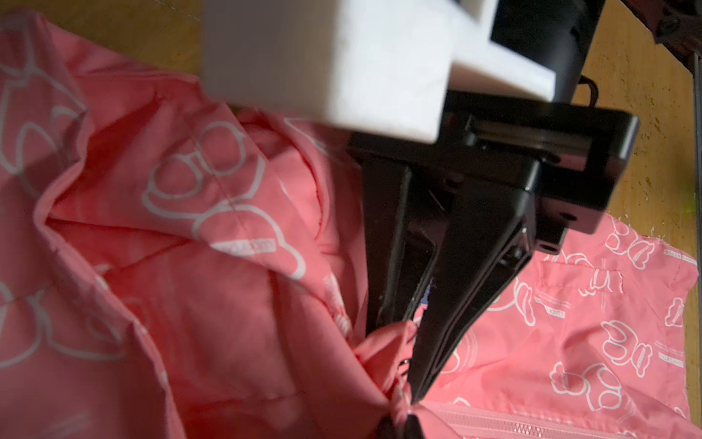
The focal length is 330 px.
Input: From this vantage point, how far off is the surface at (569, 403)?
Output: About 19.5 cm.
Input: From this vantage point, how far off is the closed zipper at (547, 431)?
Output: About 18.9 cm.
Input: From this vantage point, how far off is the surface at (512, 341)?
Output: About 19.3 cm.
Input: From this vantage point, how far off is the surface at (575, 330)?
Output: About 22.3 cm.
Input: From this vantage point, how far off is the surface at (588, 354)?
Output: About 21.3 cm.
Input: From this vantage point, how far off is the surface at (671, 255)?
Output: About 28.3 cm.
